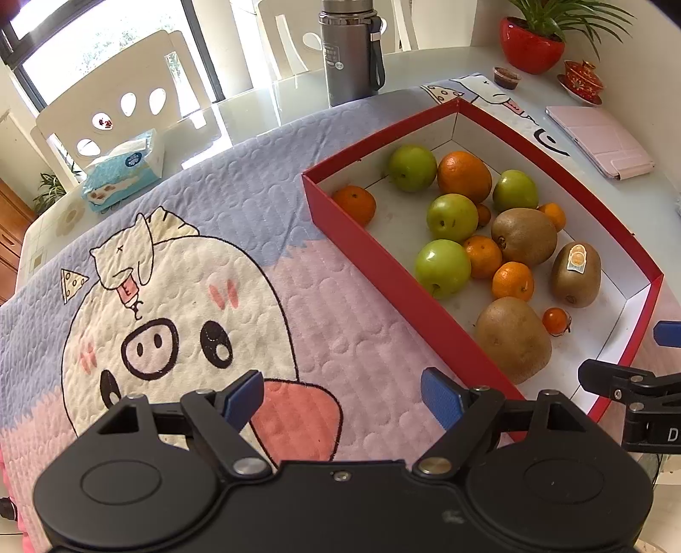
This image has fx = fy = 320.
Prompt: Which would the camera see as farther away: the tissue pack located at (128, 170) or the quilted cartoon mat located at (298, 238)?
Response: The tissue pack.

Prompt: Please estimate how far the grey flask located at (350, 51) lies from the tissue pack located at (128, 170).
Response: 34.2 cm.

Prompt: in the picture how much farther away pixel (417, 323) is than pixel (477, 368)
Response: 4.4 cm.

Prompt: Determine whether the grey flask located at (350, 51) or pixel (131, 187) is closer to the camera.
Response: The grey flask located at (350, 51).

